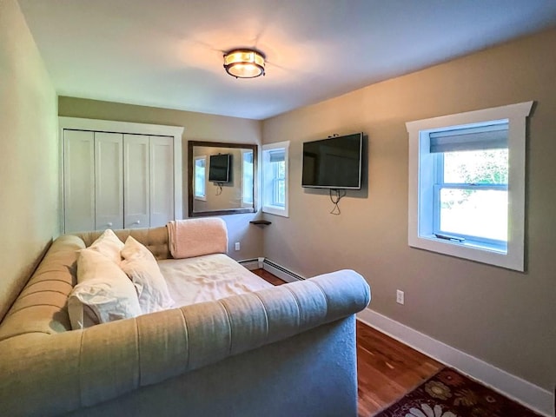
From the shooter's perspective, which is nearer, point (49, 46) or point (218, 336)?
point (218, 336)

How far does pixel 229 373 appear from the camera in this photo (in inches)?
47.8

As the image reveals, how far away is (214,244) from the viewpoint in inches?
126

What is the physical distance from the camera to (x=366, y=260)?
310 centimetres

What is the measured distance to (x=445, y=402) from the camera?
195cm

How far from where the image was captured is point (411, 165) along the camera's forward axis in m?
2.60

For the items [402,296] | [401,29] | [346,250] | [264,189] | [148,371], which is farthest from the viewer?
[264,189]

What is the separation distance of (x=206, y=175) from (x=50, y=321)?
3.45m

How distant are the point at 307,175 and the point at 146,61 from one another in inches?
83.6

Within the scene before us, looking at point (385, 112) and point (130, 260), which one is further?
point (385, 112)

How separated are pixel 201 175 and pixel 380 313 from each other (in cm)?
294

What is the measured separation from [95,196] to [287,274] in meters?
2.69

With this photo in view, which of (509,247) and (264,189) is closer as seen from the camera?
(509,247)

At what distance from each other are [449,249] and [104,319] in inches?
92.7

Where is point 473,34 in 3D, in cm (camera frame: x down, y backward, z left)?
(-109, -187, -123)

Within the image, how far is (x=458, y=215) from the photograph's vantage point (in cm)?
247

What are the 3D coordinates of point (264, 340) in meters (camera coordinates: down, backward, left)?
(0.54, -1.22, 0.06)

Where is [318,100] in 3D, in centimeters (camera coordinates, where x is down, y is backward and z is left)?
(-128, -353, -48)

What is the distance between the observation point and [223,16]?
1664 millimetres

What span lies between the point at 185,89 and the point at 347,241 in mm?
2364

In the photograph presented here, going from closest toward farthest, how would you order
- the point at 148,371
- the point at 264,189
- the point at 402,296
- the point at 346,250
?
the point at 148,371
the point at 402,296
the point at 346,250
the point at 264,189

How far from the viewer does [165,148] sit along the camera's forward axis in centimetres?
403

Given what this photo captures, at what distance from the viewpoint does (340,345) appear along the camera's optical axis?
5.13 ft
